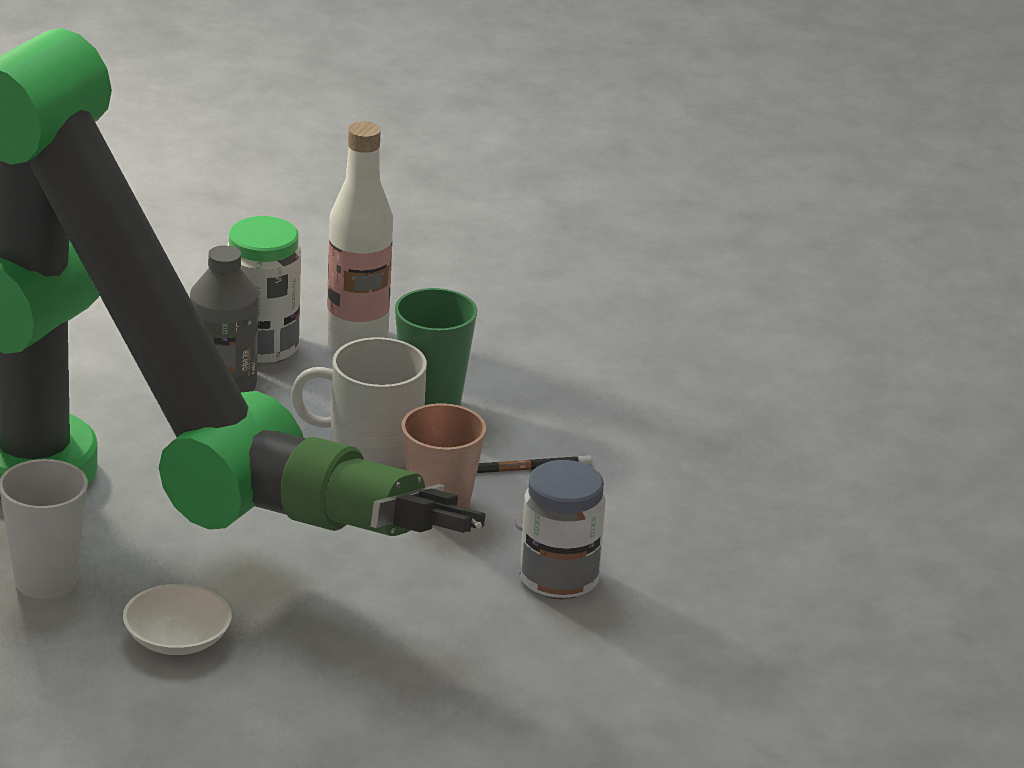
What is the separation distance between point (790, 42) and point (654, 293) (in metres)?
0.613

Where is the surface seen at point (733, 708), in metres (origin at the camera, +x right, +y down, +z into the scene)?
(0.183, 0.268, 2.762)

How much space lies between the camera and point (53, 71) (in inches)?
108.72

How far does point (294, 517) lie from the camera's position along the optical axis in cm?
278.9

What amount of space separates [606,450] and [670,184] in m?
0.528

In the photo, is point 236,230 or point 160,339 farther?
point 236,230

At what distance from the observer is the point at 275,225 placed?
3.149 m

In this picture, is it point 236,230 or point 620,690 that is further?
point 236,230

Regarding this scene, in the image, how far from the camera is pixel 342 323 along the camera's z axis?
3.184m

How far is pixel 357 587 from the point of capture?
2.879 meters

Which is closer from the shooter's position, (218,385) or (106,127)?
(218,385)

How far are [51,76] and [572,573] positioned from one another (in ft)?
1.995

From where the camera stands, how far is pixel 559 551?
2847 millimetres

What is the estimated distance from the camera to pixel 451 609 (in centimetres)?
285.9

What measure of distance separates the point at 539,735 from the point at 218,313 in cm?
57.9

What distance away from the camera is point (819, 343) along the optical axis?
326.9 centimetres

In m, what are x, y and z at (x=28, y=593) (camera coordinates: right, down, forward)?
(-0.411, 0.178, 2.840)

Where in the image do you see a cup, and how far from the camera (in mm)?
(44, 524), 2789 mm
